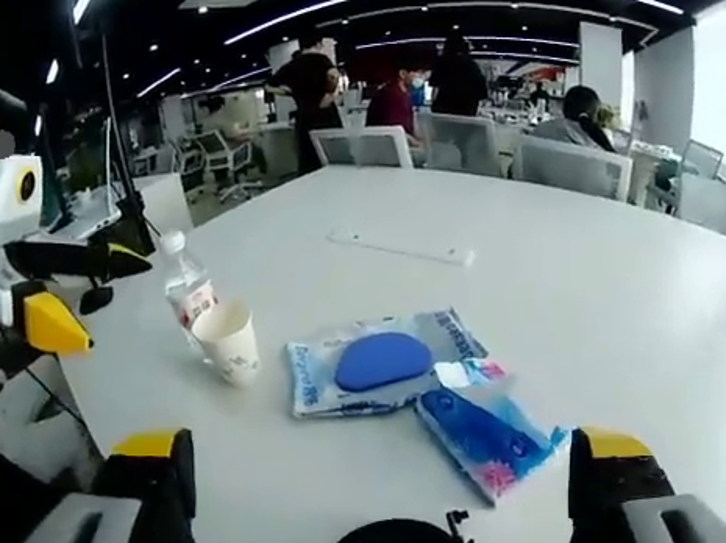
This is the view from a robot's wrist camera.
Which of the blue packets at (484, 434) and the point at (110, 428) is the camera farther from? The point at (110, 428).
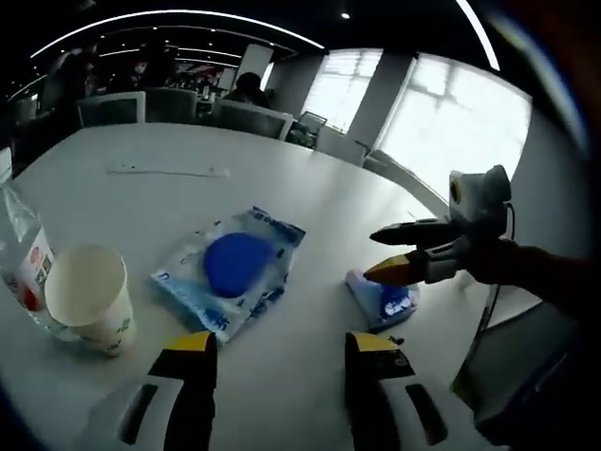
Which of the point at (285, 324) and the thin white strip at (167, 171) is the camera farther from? The thin white strip at (167, 171).
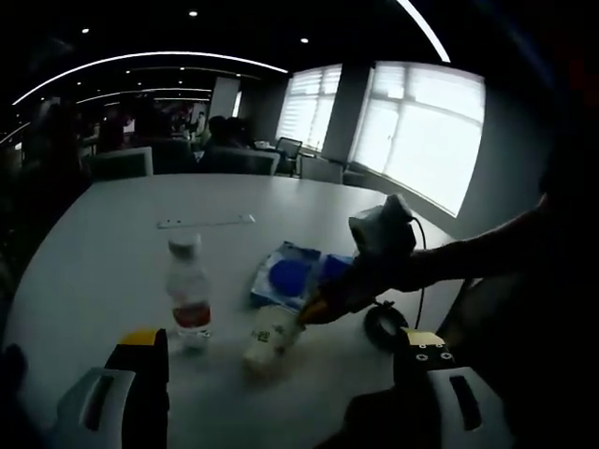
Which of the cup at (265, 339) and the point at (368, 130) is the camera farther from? The point at (368, 130).
